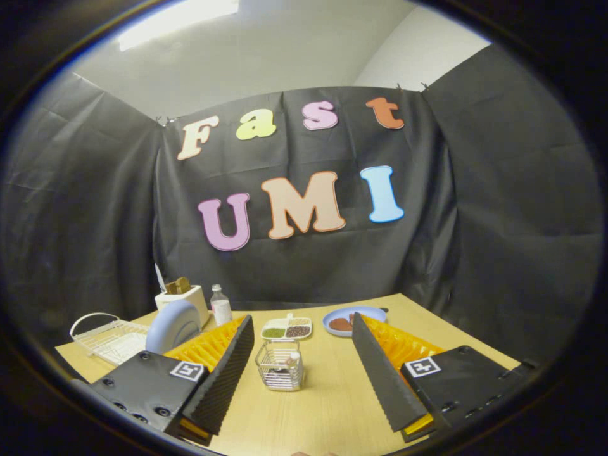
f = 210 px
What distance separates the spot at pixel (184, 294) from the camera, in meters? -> About 0.587 meters.
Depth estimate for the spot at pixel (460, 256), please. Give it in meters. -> About 0.775 meters.
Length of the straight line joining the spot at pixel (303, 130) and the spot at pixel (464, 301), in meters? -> About 1.295 meters.
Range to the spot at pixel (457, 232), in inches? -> About 31.4 inches.
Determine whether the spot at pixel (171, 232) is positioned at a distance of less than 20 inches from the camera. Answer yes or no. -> No.
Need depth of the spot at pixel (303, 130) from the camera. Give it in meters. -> About 1.011 meters.
